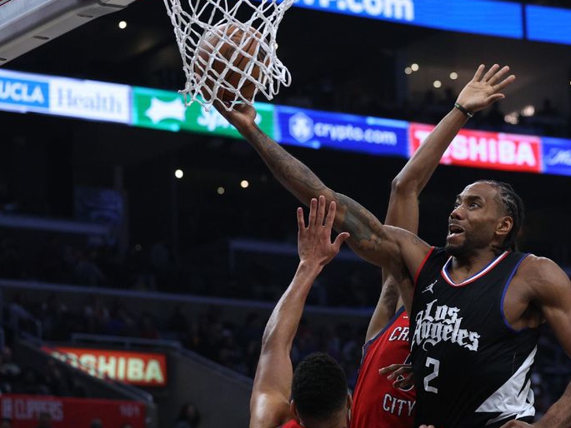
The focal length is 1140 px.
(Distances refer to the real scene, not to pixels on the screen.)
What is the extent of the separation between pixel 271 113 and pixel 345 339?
14.2 ft

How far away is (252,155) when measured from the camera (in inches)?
1005

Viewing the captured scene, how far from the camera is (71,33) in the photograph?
24452 mm

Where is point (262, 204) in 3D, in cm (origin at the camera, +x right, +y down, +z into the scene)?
(-55, -23, 2776)

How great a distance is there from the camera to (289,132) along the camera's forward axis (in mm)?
21020

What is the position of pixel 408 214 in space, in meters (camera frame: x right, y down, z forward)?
(0.53, 0.00, 4.87)

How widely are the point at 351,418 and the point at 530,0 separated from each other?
24.7m

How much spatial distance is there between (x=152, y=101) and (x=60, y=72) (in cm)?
375

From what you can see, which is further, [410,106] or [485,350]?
[410,106]

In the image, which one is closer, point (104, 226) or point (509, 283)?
point (509, 283)

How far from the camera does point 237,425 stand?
57.0ft

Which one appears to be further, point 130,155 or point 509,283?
point 130,155

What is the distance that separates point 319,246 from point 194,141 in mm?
21827

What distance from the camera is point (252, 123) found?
13.5ft

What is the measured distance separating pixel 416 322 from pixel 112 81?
56.2 ft

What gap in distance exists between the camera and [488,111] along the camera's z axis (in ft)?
84.6

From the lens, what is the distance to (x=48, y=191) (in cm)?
2511

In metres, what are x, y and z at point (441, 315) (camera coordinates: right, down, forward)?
(0.52, 0.34, 3.75)

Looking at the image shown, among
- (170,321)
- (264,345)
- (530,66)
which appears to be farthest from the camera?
(530,66)

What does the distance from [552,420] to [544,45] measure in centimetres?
2549

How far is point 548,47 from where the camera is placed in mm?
28016

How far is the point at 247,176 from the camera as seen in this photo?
27.8 metres

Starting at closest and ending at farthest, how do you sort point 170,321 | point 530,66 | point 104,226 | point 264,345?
point 264,345, point 170,321, point 104,226, point 530,66
